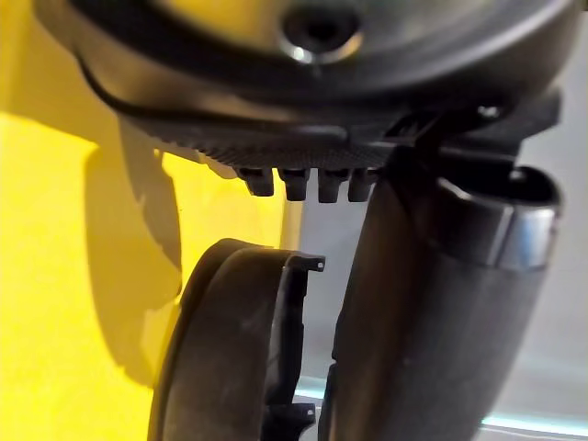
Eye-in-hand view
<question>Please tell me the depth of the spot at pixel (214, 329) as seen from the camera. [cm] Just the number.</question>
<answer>11.1</answer>
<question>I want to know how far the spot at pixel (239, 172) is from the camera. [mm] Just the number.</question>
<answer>104</answer>
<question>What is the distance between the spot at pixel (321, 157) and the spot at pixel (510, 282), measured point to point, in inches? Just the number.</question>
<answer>1.9</answer>
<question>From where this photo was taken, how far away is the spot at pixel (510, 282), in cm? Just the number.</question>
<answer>4.3</answer>
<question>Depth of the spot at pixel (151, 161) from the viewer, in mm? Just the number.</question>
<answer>97</answer>
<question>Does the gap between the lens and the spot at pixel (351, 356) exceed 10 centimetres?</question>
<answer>no</answer>
